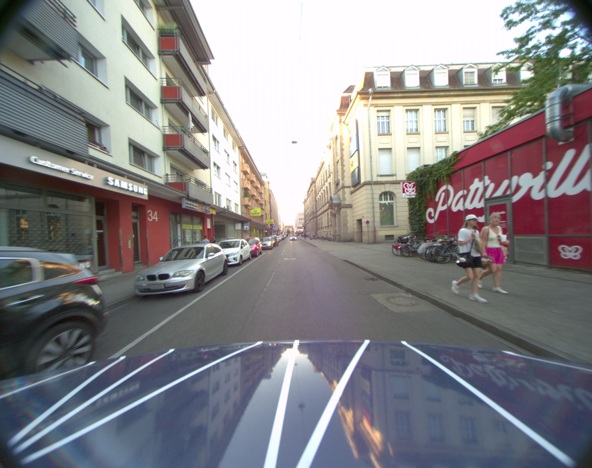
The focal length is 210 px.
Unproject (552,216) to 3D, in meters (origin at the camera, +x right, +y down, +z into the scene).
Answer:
(7.93, -0.61, 6.46)

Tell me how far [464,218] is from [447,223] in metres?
1.09

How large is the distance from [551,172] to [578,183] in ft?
2.57

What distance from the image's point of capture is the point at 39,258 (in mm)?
8916

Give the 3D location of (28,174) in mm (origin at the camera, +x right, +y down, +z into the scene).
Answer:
(-6382, -1456, 4945)

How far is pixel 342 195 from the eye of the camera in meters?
30.1

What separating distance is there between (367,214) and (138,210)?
21.2 metres

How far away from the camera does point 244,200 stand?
33.5 m

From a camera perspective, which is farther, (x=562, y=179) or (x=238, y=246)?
(x=238, y=246)

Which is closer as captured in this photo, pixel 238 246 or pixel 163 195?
pixel 163 195

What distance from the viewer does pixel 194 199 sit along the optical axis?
12909mm

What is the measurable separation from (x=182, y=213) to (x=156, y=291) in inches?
402

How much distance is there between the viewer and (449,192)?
34.9ft

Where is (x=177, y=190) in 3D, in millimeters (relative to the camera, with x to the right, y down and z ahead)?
(-6988, -2657, 12138)

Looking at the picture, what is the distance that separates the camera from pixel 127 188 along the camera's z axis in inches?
310

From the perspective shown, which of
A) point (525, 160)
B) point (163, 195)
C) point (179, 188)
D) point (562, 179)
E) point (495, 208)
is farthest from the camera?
point (179, 188)

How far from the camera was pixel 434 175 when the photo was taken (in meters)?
11.3

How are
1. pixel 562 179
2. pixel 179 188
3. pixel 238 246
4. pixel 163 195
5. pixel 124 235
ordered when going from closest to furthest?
pixel 562 179 < pixel 124 235 < pixel 163 195 < pixel 179 188 < pixel 238 246

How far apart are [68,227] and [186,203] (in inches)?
854

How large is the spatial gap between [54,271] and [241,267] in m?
9.00

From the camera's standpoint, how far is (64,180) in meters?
5.74

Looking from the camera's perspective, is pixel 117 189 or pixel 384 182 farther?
pixel 384 182

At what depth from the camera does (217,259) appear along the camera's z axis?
8.07 m
